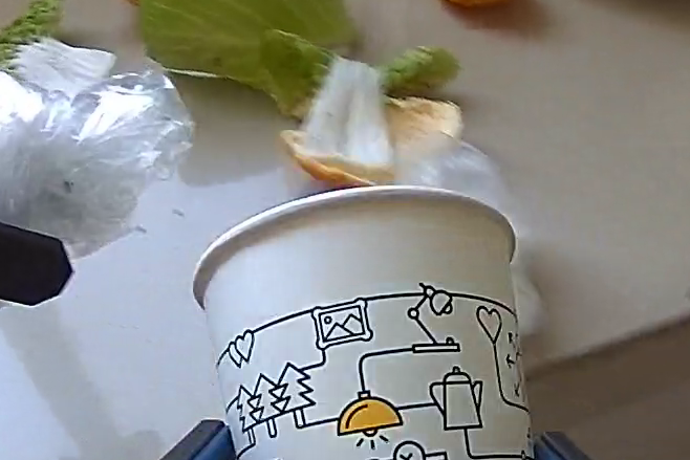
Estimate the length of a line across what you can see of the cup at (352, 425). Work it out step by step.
Physical size ≈ 5.1 cm
Opposite edges: (232, 437), (529, 408)
Size in pixels = √((529 - 232)² + (437 - 408)²) = 298 px
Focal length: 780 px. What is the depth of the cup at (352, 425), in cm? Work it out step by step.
Distance = focal length × physical size / size in pixels = 780 × 5.1 / 298 = 13.3 cm
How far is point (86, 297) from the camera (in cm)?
28.8
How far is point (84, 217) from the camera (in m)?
0.172
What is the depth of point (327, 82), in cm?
33.4
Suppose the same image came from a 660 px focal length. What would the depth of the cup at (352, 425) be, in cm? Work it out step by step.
Distance = focal length × physical size / size in pixels = 660 × 5.1 / 298 = 11.3 cm
